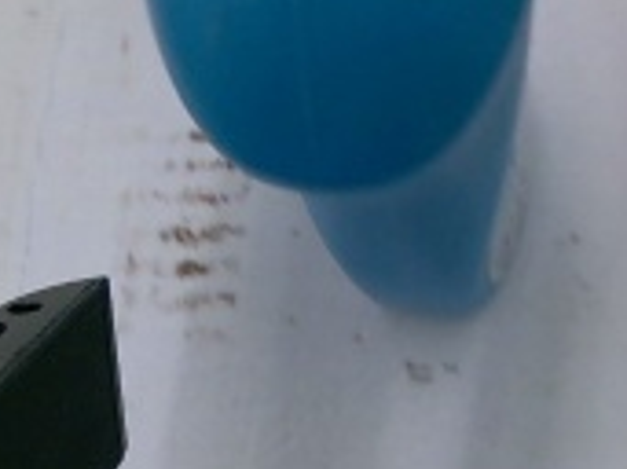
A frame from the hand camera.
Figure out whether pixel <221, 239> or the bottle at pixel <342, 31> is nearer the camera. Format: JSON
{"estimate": "bottle at pixel <342, 31>"}
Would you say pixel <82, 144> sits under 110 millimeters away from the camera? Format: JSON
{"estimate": false}
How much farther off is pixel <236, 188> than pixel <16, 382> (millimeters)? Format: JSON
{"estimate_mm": 182}
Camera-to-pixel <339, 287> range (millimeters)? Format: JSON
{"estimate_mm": 247}
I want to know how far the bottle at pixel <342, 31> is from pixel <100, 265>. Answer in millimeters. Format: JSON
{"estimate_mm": 196}
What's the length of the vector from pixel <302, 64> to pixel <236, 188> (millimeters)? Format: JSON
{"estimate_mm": 173}
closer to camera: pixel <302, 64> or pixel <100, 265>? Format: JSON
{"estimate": "pixel <302, 64>"}
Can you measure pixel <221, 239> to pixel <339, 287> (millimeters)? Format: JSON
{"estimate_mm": 42}
